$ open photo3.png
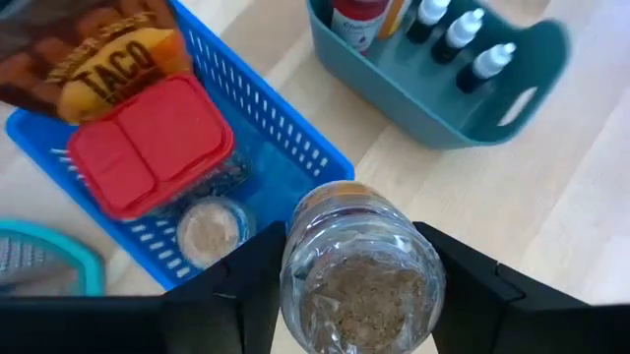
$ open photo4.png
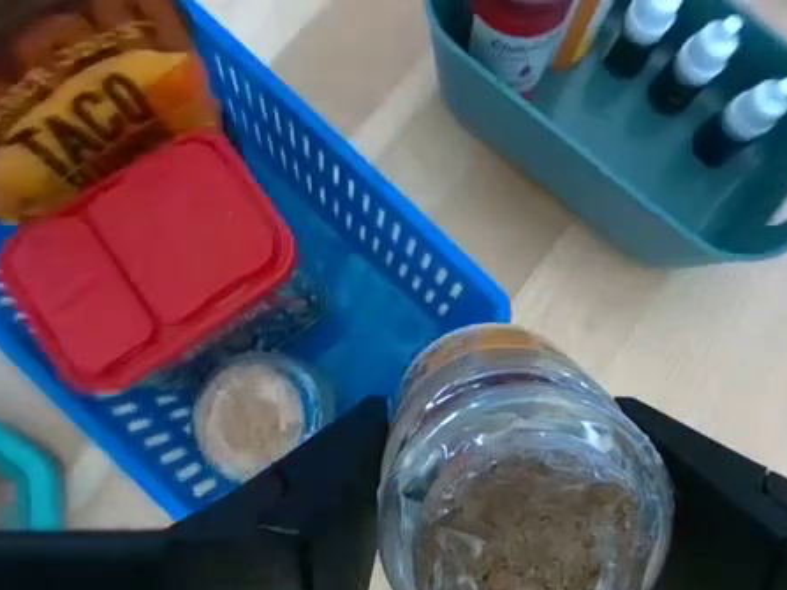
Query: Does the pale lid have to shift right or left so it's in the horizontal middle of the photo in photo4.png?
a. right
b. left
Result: a. right
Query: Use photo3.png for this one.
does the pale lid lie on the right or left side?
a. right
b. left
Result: b. left
